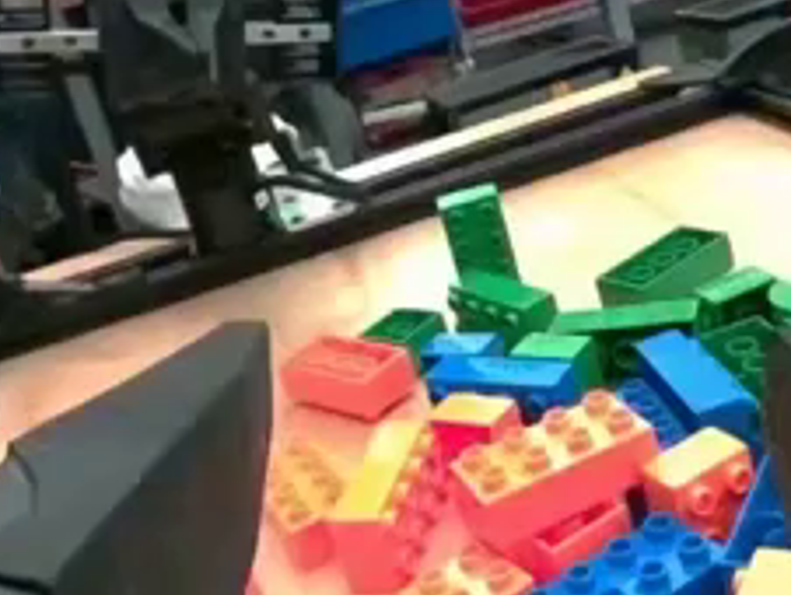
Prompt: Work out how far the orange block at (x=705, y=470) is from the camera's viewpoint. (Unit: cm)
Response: 36.8 cm

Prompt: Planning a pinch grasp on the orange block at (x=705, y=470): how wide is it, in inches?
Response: 1.2 in

